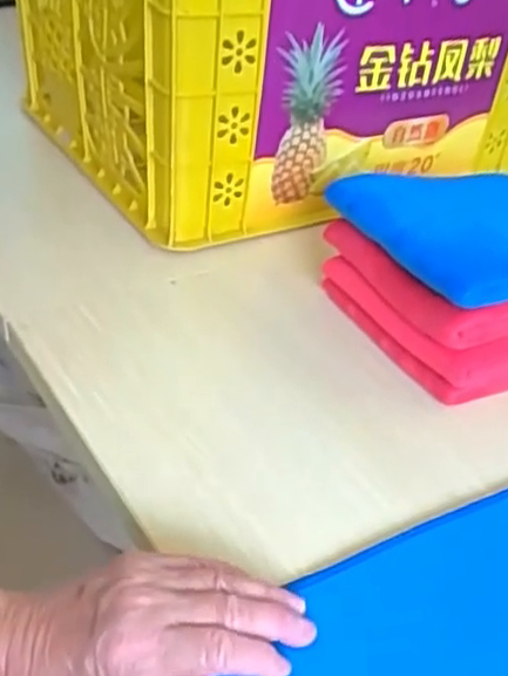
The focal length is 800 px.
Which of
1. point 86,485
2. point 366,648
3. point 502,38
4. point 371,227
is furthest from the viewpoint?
point 86,485

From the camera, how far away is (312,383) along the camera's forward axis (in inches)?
23.37

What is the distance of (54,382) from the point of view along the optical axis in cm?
55.8

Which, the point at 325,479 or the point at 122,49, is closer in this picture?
the point at 325,479

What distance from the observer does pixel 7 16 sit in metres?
1.31

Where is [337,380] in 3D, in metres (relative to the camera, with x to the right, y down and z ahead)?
(0.063, 0.032, 0.599)

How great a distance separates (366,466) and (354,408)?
67 millimetres

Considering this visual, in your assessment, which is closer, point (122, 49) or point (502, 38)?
point (122, 49)

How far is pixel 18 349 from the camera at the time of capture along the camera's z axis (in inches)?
23.48

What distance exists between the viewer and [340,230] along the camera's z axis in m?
0.63

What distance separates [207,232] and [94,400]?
0.26 metres

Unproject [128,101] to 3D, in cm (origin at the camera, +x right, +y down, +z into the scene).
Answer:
(-10.9, -20.6, 71.3)

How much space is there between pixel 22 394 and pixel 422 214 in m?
1.05

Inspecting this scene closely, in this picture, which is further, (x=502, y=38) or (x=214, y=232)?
(x=502, y=38)

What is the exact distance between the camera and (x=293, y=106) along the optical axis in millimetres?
702

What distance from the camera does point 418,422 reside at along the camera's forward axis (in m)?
0.55

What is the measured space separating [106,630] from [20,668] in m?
0.05

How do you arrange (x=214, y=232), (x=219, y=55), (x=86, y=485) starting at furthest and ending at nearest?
(x=86, y=485) → (x=214, y=232) → (x=219, y=55)

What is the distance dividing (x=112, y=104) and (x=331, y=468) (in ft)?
1.37

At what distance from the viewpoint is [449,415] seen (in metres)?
0.56

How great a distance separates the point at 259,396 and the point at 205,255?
196 mm

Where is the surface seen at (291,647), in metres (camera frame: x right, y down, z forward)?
(0.018, 0.152, 0.386)

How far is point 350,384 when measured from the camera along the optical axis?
0.59 metres
